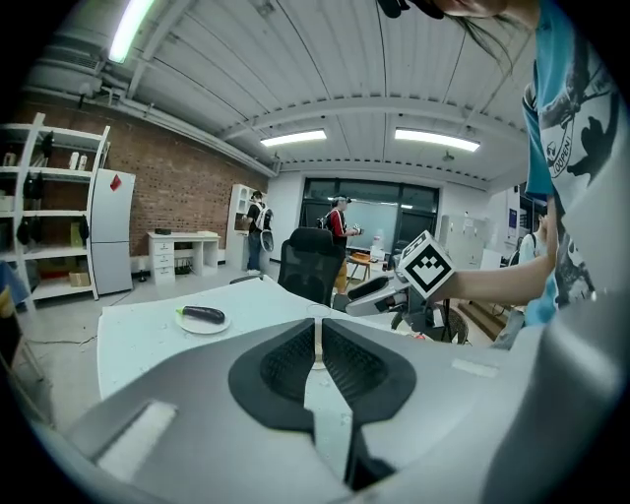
**Question:** Which one is closer up, the dark eggplant at column 202, row 314 or point column 428, row 219?
**Answer:** the dark eggplant at column 202, row 314

**Question:** Measure how far the dark eggplant at column 202, row 314 and point column 382, row 139 are from each other.
**Answer:** 3.19 meters

**Question:** depth of point column 188, row 161
**Answer:** 2.00 meters

**Question:** What's nearer the camera in this picture, point column 420, row 311 or point column 382, row 139?
**Answer:** point column 420, row 311

